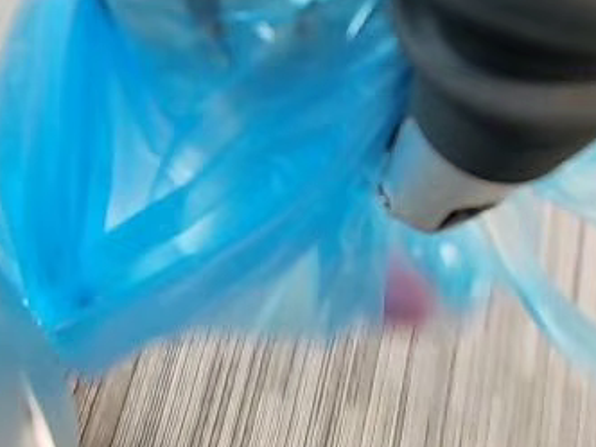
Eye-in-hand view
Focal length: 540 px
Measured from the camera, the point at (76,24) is 8.7 centimeters away.
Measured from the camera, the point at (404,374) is 68.3 centimeters away.
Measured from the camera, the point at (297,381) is 62.5 centimeters away.
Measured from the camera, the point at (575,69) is 5.3 centimeters away.
